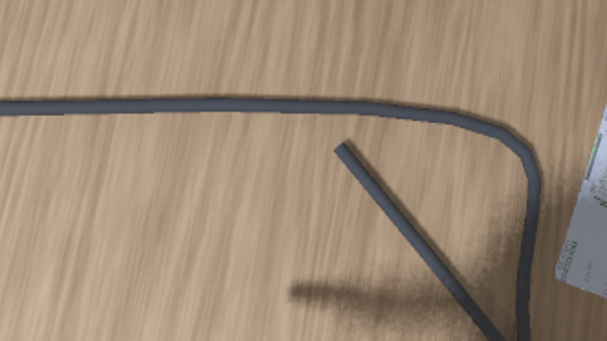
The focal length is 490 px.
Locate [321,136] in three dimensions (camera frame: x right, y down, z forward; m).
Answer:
(0.009, -0.013, 0.199)

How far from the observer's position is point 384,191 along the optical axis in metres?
0.19

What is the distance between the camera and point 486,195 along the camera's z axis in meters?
0.19

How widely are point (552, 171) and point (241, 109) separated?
131 millimetres

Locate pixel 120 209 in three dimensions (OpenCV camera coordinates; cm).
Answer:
(-6.8, 1.6, 19.9)

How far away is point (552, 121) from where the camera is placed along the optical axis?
19.5 centimetres

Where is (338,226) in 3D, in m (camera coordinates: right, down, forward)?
(0.015, 0.023, 0.194)

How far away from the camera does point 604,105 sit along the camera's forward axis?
19.5 centimetres

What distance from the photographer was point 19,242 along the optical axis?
7.84 inches

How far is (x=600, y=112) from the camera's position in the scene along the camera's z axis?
19.5 centimetres

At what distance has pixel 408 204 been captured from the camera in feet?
0.64

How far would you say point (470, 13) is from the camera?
0.670 feet

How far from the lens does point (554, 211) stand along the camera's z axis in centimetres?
19.0

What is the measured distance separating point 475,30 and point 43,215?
0.613ft
